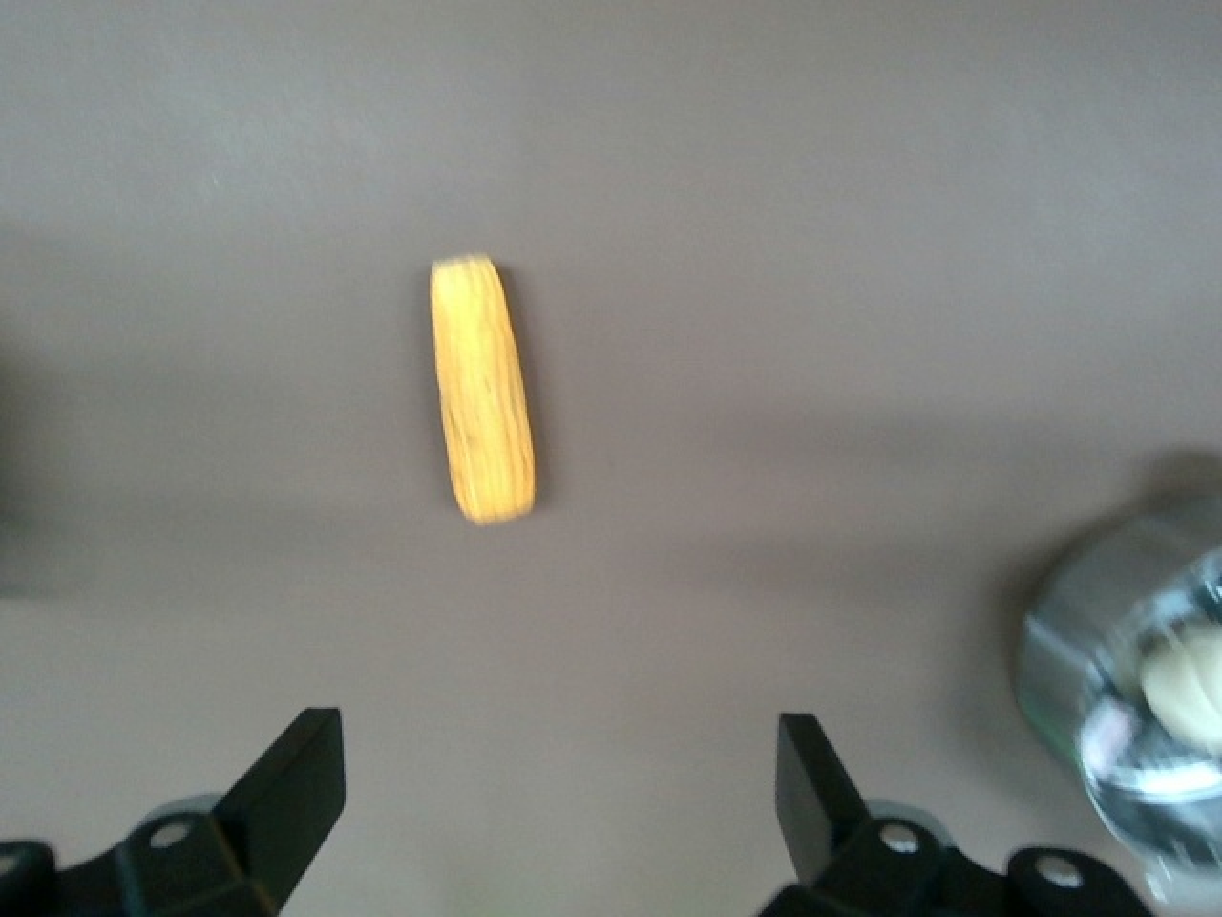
Tell me how wide the corn @ x=485, y=421 is. Give it in inches. A rough figure will do. Say it as you would aloud. two inches
Need the corn @ x=485, y=421's length. Give it in inches. A rough figure will do. Say it as you would aloud. six inches
